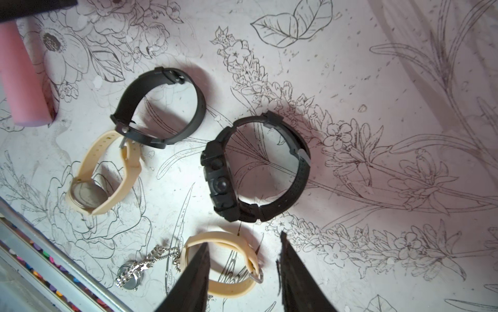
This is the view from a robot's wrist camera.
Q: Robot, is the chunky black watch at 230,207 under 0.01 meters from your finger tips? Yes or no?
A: no
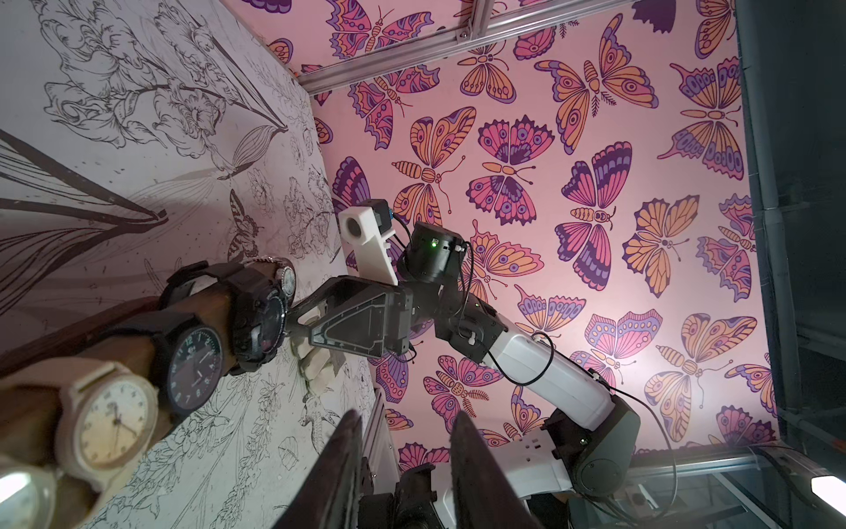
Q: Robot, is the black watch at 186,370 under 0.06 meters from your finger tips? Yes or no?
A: no
